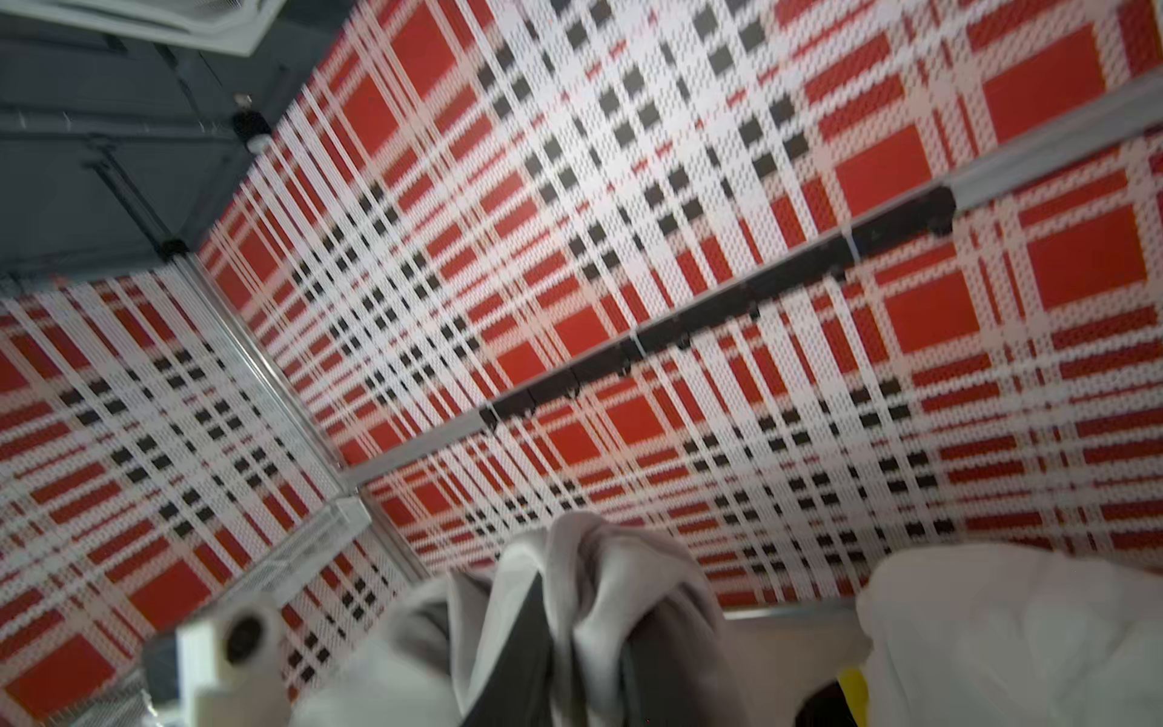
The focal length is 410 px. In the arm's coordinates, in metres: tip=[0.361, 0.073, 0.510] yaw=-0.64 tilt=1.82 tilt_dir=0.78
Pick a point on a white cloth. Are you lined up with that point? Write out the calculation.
White cloth: pixel (1011, 634)
Where the gripper would land if lowered vertically: (584, 587)
Gap right in the image ≈ 0.189 m
Gap up in the image ≈ 0.170 m (as if seen from straight overhead; perspective puts the point's pixel below the landing spot)
Image right, in the arm's axes = (cos(yaw), sin(yaw)) = (cos(-0.64), sin(-0.64)) = (0.802, -0.597)
Image up, in the arm's axes = (-sin(yaw), cos(yaw)) = (0.597, 0.802)
Move = gap right × image right + gap up × image up = 0.189 × (0.802, -0.597) + 0.170 × (0.597, 0.802) = (0.253, 0.024) m
New position = tip + move = (0.361, 0.073) + (0.253, 0.024) = (0.614, 0.097) m
Distance to move = √(0.253² + 0.024²) = 0.254 m
Lined up (within 0.02 m)? 0.254 ≥ 0.02, so no
